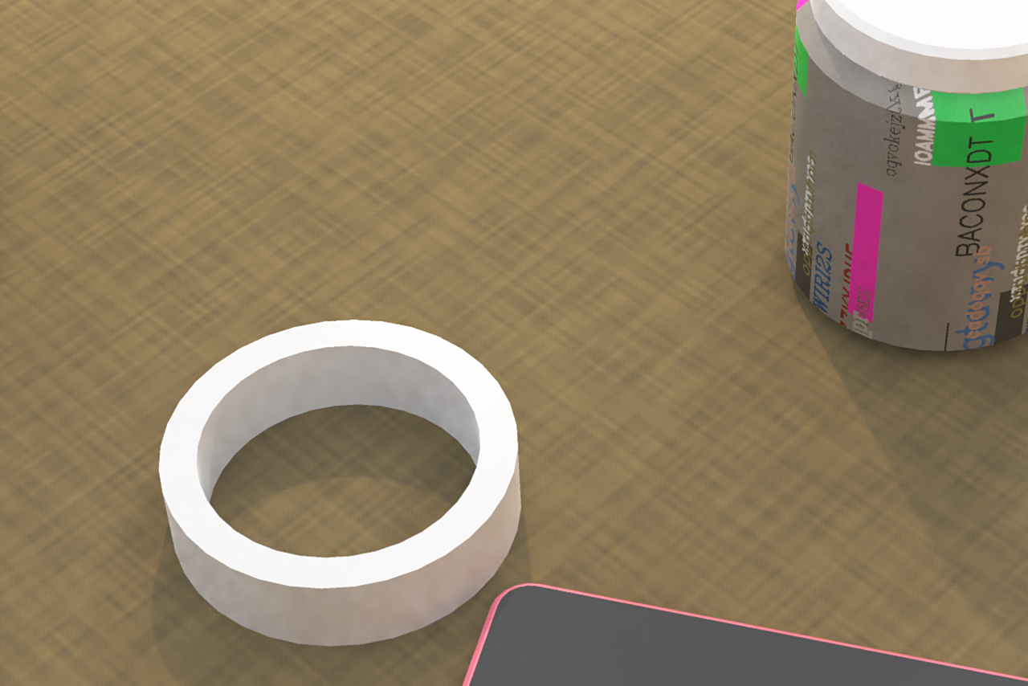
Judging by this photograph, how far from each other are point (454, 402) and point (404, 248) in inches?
3.24

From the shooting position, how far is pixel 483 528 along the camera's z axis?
653 millimetres

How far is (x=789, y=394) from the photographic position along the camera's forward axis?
71.1cm

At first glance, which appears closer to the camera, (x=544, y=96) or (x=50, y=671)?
(x=50, y=671)

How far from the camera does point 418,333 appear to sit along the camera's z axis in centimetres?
70.0

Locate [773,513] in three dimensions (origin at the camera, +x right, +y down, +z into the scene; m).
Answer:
(0.070, 0.046, 0.681)

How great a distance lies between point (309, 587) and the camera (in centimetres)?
63.8

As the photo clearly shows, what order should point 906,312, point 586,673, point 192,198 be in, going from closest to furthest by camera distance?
1. point 586,673
2. point 906,312
3. point 192,198

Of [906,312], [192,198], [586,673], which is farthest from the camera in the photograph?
[192,198]

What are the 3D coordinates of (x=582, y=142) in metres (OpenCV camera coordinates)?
(0.022, -0.063, 0.790)

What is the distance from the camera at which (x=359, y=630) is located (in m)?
0.65

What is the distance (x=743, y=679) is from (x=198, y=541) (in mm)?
144

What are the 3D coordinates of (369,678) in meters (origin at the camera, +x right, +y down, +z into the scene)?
(-0.037, 0.086, 0.647)

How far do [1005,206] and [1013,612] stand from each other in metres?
0.11

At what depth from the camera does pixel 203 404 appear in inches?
26.94

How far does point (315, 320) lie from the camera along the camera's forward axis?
73.9 cm

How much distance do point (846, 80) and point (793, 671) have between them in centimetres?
15.6

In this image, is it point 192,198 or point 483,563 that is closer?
point 483,563

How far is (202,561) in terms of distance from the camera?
0.65m

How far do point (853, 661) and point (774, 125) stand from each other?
0.22 metres

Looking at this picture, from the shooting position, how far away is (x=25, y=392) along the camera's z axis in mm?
723

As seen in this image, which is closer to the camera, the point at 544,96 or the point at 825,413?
the point at 825,413

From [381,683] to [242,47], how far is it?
0.873 ft
